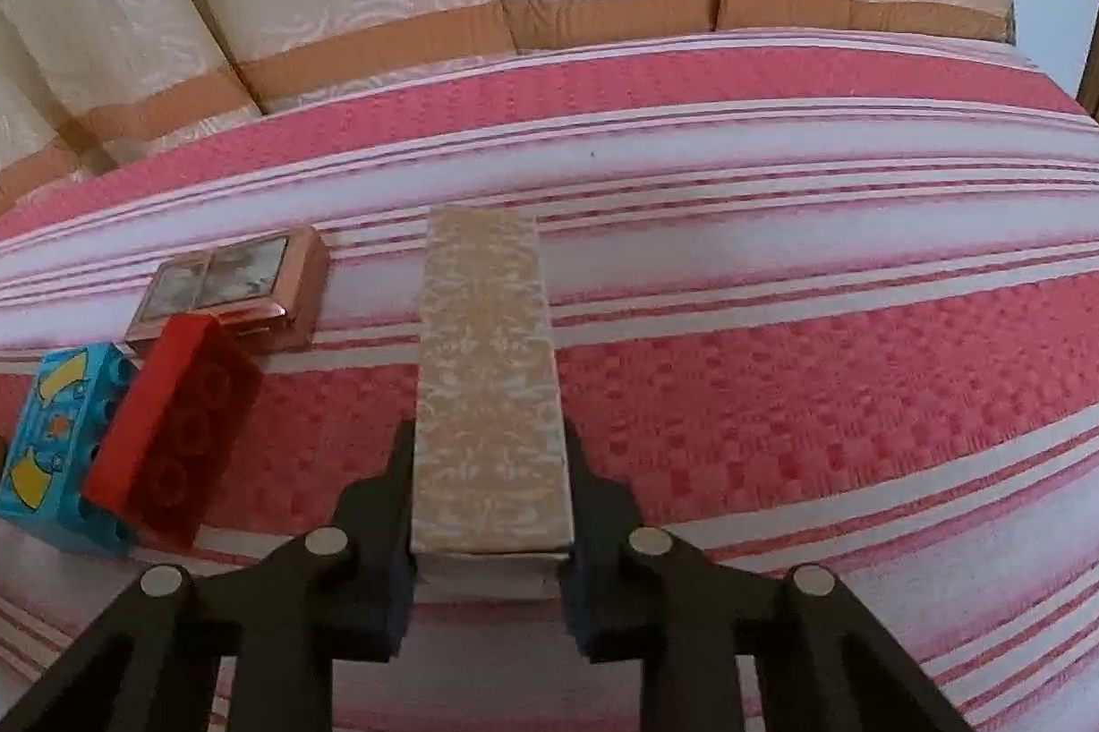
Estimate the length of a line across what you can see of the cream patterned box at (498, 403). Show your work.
Physical span ≈ 2.5 cm
Edges: (416, 401), (561, 406)
Span in the image = sqrt((561 - 416)^2 + (406 - 401)^2) = 145 px
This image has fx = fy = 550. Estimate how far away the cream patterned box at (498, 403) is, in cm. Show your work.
Distance from the camera = focal length * physical span / span in the image = 550 * 2.5 / 145 = 9.5 cm
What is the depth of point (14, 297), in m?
0.246
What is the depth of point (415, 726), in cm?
9.3
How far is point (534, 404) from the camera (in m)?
0.095
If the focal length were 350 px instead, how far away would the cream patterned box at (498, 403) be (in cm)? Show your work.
Distance from the camera = focal length * physical span / span in the image = 350 * 2.5 / 145 = 6.0 cm
